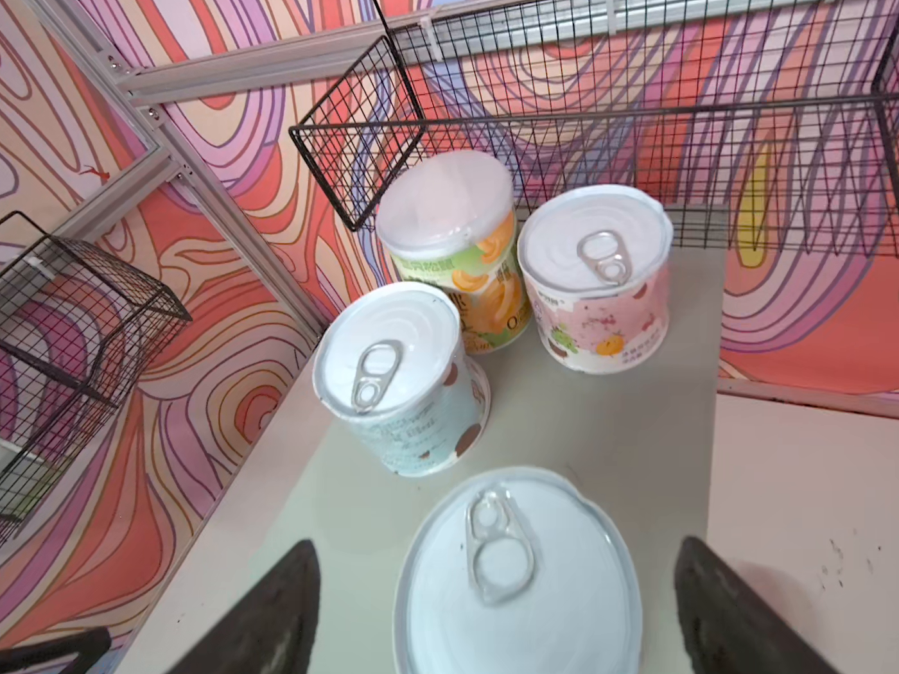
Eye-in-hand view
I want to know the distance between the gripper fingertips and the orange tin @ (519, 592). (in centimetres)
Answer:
4.8 cm.
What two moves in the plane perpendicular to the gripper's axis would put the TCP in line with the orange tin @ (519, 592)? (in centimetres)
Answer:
Right by 1.0 cm, down by 4.2 cm.
